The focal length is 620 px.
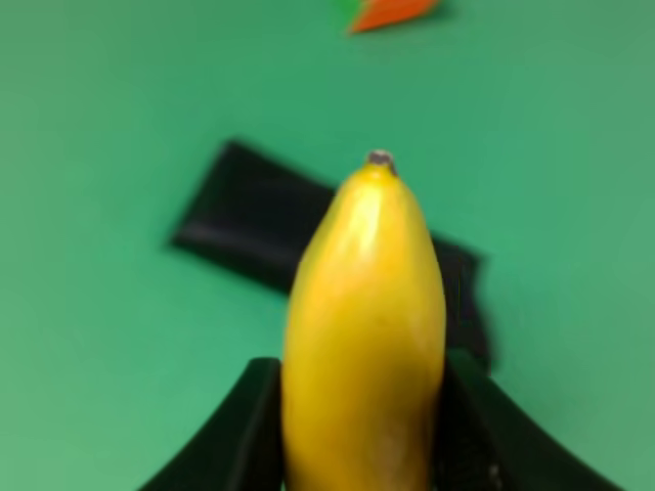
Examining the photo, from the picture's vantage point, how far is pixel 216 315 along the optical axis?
316 mm

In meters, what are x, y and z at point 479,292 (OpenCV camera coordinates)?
(0.091, 0.030, 0.371)

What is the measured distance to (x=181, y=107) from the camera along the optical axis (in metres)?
0.331

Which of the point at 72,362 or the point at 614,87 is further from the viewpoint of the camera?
the point at 614,87

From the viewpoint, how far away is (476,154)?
0.389 meters

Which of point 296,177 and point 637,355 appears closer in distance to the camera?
point 296,177

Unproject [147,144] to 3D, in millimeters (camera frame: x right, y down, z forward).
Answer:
(-92, -50, 321)

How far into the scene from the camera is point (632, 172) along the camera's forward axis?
1.372 feet

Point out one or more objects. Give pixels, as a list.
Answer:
- banana (363,308)

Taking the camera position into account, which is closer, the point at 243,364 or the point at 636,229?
the point at 243,364

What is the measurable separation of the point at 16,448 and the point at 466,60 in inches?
13.02

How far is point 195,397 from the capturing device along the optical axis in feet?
1.003

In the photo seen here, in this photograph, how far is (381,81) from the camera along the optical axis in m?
0.377

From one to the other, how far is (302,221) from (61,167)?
12.0 centimetres

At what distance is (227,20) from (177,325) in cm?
17.1

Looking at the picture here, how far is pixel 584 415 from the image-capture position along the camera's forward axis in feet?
1.224

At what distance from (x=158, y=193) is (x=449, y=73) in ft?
0.652

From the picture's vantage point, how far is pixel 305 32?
1.202 ft
